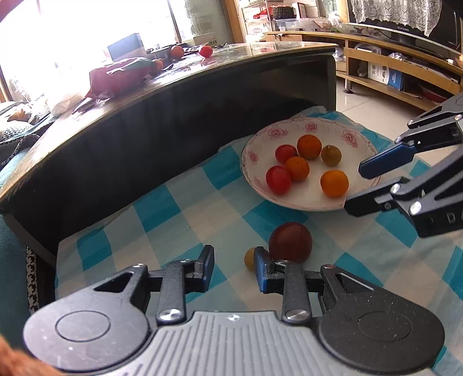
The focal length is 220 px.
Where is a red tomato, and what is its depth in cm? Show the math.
Position in the image: (278, 179)
Endpoints: (272, 166), (285, 192)
Span in pixels = sqrt((285 - 272)^2 + (192 - 166)^2) = 29 px
Real span: about 3.2 cm
Depth = focal length * real span / span in pixels = 220 * 3.2 / 29 = 24.3 cm
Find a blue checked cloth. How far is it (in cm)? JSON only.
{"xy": [208, 204], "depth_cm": 26.8}
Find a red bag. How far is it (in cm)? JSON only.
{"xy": [110, 80], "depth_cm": 22.6}
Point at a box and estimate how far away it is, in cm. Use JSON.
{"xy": [380, 73], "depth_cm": 83.4}
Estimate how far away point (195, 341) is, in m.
0.049
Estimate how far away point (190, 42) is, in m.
0.639
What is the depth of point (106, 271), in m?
0.223
